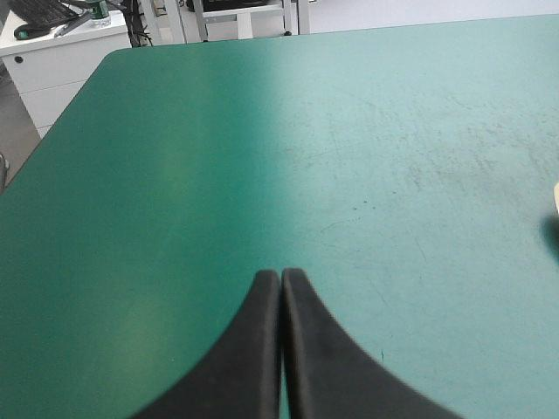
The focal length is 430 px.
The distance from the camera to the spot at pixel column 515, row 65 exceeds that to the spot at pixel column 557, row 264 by 0.247m.
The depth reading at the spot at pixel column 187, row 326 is 0.306m.
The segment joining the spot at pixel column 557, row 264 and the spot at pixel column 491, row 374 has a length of 0.112m.
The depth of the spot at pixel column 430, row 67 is 0.583m.
